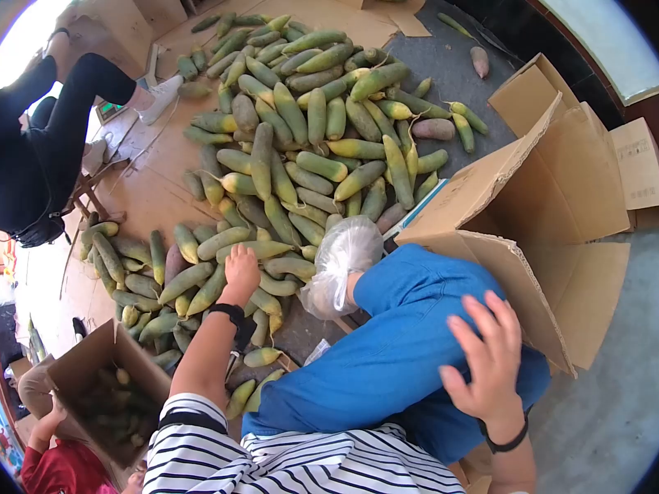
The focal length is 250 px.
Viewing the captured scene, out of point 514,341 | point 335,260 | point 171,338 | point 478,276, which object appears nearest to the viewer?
point 514,341

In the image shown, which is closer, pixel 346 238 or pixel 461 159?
pixel 346 238

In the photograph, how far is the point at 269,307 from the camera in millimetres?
678

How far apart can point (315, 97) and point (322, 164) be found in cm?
19.9

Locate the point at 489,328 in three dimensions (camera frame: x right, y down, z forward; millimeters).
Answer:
(160, 79, 205)

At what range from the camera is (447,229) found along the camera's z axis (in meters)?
0.395

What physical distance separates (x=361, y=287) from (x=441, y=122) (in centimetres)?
63.5

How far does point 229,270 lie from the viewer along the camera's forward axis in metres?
0.497

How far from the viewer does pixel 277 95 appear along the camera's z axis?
2.000 ft

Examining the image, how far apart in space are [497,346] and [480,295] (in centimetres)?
6.1

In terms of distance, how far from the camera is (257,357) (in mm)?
709

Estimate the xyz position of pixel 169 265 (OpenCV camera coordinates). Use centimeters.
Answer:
(-49.2, 5.3, 66.8)

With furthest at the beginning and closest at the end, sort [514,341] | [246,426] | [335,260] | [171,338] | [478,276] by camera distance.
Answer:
[171,338]
[335,260]
[246,426]
[478,276]
[514,341]

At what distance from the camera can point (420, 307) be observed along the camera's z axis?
0.274 m

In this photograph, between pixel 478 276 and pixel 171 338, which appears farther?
pixel 171 338

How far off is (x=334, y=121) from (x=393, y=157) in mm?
193

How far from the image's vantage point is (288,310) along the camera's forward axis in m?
0.734

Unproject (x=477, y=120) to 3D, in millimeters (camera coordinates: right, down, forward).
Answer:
(549, -475, 741)

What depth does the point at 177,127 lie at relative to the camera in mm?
740

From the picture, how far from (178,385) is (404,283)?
32.8 centimetres

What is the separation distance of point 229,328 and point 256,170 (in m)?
0.412

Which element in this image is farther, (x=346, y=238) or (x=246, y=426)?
(x=346, y=238)

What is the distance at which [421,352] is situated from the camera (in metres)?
0.248
